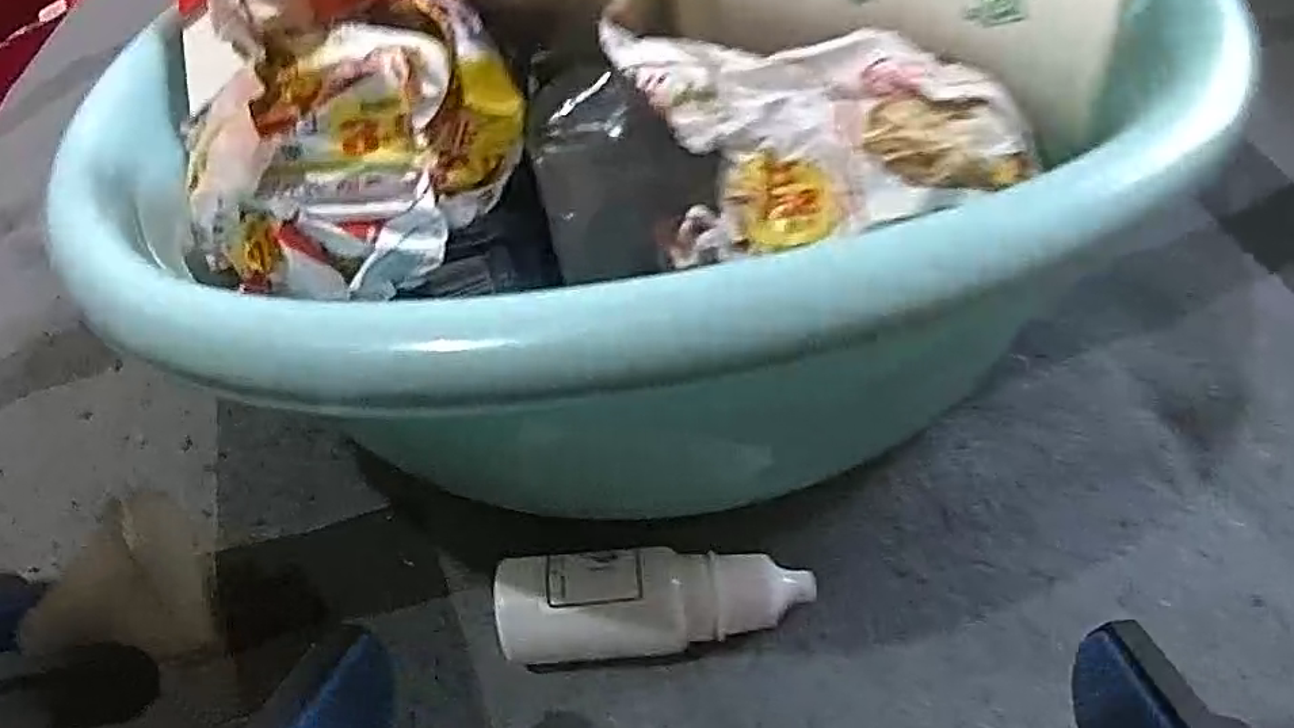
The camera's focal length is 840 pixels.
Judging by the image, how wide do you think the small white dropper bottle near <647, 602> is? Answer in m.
My estimate is 0.021m.

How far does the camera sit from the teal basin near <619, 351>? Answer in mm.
About 87mm.

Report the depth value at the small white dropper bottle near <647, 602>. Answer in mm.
I'd say 147mm.

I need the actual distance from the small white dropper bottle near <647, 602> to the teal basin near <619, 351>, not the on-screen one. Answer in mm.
They're about 75mm apart.

